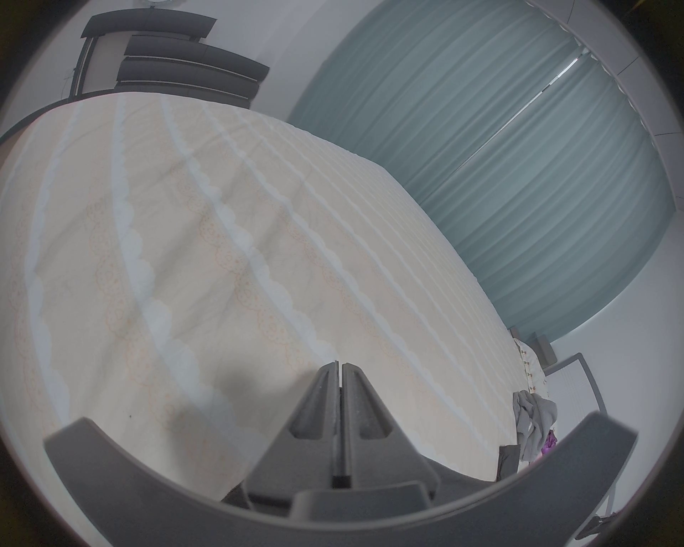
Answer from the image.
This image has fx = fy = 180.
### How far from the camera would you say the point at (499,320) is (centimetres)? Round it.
Its depth is about 85 centimetres.

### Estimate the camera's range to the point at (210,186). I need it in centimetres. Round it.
Roughly 14 centimetres.

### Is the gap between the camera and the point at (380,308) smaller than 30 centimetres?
Yes

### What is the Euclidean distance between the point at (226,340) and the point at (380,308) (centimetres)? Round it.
It comes to 15 centimetres.

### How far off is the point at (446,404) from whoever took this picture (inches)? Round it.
The camera is 7 inches from the point at (446,404).

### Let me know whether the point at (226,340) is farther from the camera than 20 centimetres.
No

